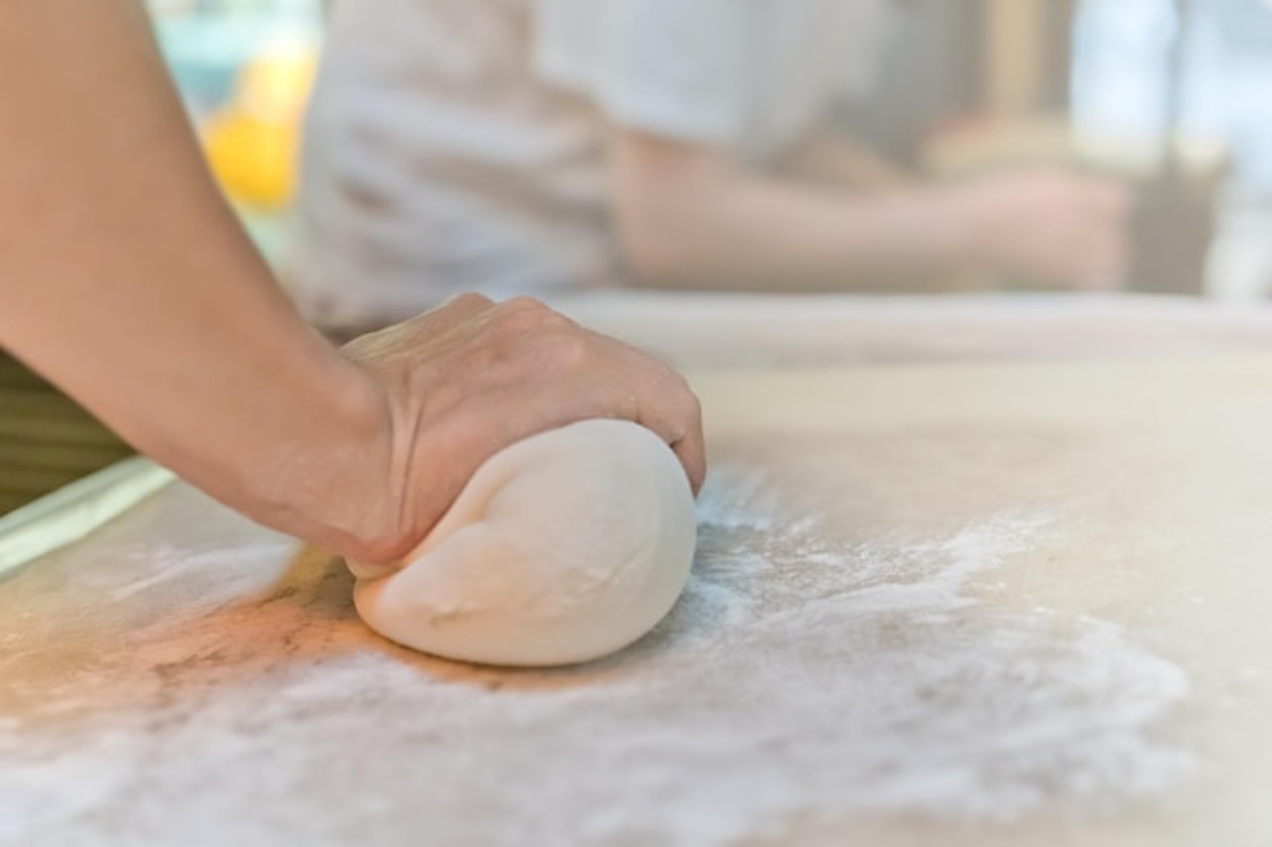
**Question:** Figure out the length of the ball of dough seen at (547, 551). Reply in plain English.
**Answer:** Approximately 125 millimeters.

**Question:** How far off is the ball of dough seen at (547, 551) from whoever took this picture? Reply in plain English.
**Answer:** Around 763 millimeters.

